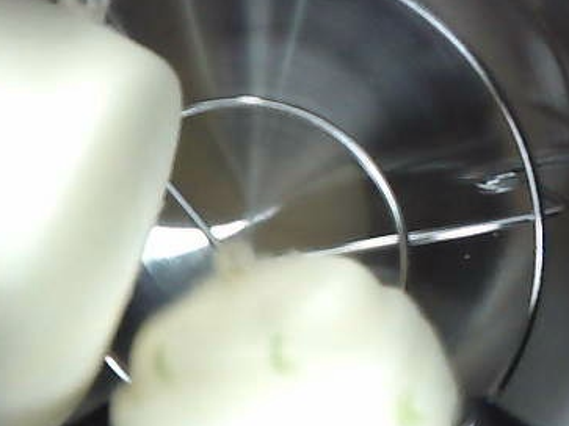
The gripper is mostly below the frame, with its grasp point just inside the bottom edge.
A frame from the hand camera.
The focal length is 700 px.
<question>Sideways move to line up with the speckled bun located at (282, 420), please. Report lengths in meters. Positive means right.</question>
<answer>-0.003</answer>
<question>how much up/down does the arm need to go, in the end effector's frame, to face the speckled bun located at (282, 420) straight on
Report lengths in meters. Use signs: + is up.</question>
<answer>0.011</answer>
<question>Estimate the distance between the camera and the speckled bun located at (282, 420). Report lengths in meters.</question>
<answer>0.105</answer>
